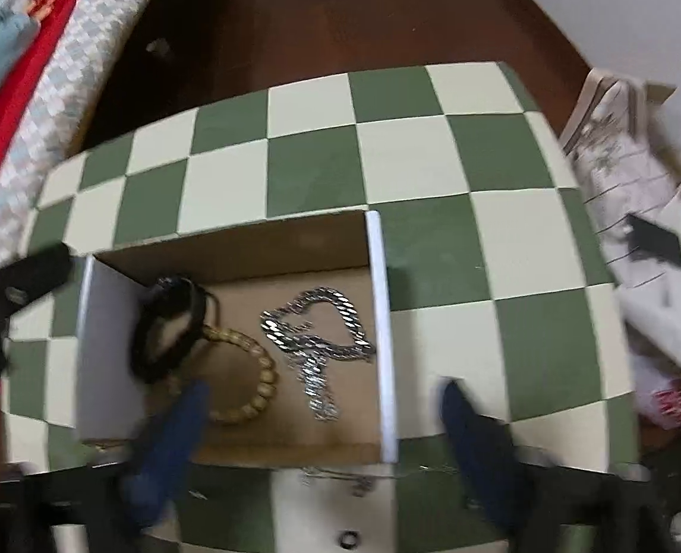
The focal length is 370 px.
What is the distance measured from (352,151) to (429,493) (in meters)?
0.250

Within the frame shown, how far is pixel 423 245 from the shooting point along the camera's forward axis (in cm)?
24.5

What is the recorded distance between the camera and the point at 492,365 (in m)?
0.213

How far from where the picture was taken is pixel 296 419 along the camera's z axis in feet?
0.711

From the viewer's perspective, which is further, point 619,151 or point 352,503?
point 619,151

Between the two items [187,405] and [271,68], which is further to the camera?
[271,68]

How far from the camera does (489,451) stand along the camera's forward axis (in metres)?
0.078

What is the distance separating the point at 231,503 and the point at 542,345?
0.230 metres

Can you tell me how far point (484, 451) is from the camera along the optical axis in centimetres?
7.9

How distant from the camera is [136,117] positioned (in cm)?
99.1

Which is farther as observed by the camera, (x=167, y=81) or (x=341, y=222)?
(x=167, y=81)

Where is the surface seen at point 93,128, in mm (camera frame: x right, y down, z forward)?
(-877, -542, 1019)

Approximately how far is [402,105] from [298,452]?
27.6cm

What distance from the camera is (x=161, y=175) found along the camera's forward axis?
0.300m

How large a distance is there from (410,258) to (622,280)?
47.6 centimetres

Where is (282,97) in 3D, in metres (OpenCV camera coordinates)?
(-0.052, -0.167, 0.310)

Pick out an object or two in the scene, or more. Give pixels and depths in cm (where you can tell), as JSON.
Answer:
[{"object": "wooden bead bracelet", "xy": [246, 381]}, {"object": "black watch", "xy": [166, 325], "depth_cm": 24.8}, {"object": "silver chain", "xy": [317, 332]}, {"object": "cardboard box", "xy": [229, 244], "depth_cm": 20.3}]

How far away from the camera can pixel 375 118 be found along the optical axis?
0.942ft
